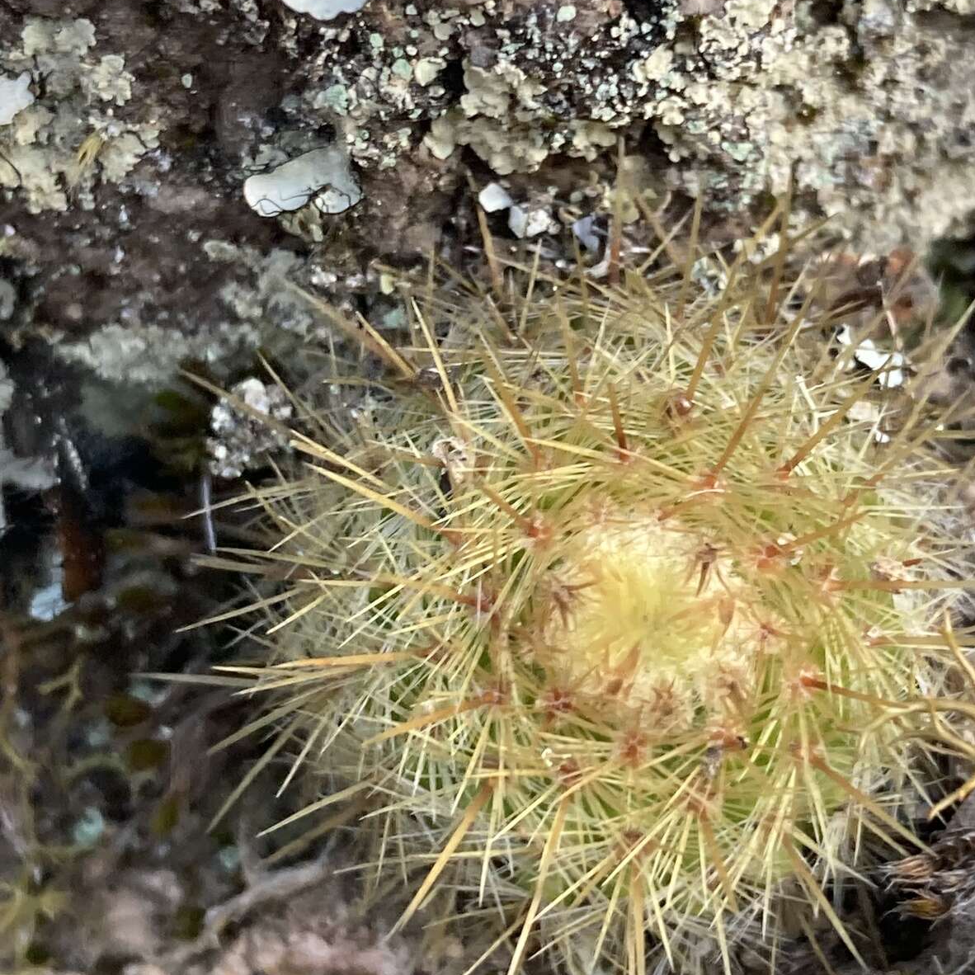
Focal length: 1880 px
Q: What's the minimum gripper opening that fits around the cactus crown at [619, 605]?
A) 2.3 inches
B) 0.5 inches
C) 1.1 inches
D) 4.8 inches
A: A
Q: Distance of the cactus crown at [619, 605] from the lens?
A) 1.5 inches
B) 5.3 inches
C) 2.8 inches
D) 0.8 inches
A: B
